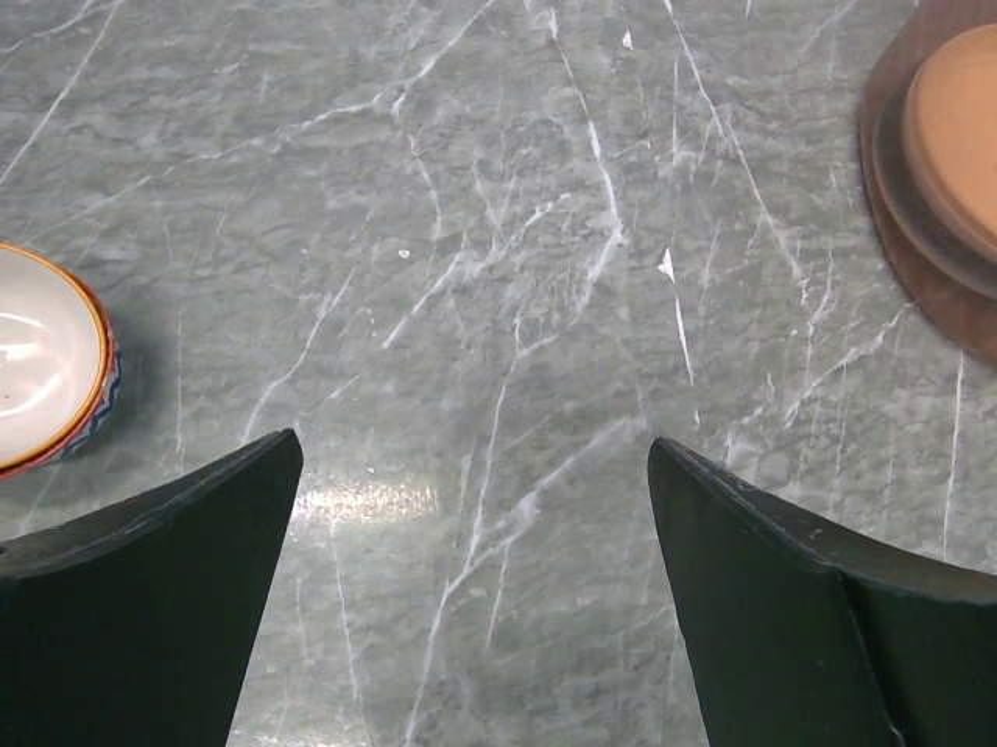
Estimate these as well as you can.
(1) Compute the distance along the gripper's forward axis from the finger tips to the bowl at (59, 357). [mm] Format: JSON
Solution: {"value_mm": 129}
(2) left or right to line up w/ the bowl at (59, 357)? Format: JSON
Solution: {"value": "left"}
